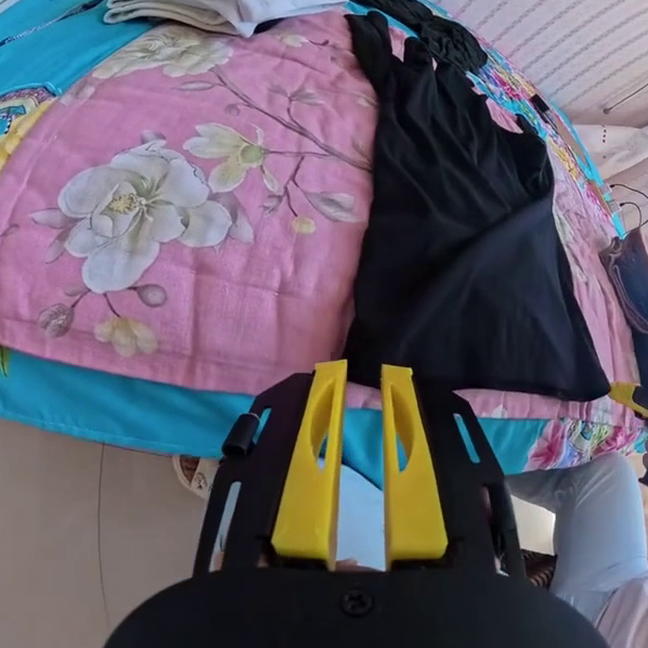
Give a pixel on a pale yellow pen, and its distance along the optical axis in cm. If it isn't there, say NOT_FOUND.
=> NOT_FOUND
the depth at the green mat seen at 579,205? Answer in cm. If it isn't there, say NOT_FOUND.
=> NOT_FOUND
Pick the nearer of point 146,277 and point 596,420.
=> point 146,277
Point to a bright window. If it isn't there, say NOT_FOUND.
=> NOT_FOUND
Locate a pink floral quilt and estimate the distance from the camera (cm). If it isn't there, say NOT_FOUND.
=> 203,201, 23.5 centimetres
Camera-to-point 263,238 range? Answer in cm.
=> 25.1
